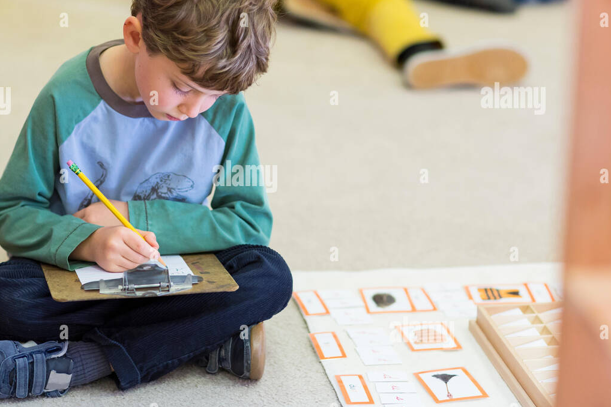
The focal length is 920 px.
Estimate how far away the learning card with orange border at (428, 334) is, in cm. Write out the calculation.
Endpoints: (395, 326), (461, 347)
True size ≈ 10.4 cm
Size in pixels = √((461 - 395)² + (347 - 326)²) = 69 px
Distance = focal length · true size / size in pixels = 920 · 10.4 / 69 = 138.7 cm
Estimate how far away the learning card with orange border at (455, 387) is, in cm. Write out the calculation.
Endpoints: (414, 373), (487, 396)
True size ≈ 10.6 cm
Size in pixels = √((487 - 414)² + (396 - 373)²) = 77 px
Distance = focal length · true size / size in pixels = 920 · 10.6 / 77 = 126.6 cm
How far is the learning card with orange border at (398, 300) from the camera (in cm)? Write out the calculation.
Endpoints: (363, 302), (431, 301)
True size ≈ 10.9 cm
Size in pixels = √((431 - 363)² + (302 - 301)²) = 68 px
Distance = focal length · true size / size in pixels = 920 · 10.9 / 68 = 147.5 cm
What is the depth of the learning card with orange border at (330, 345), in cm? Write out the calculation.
Endpoints: (310, 333), (346, 356)
True size ≈ 6.3 cm
Size in pixels = √((346 - 310)² + (356 - 333)²) = 43 px
Distance = focal length · true size / size in pixels = 920 · 6.3 / 43 = 134.8 cm
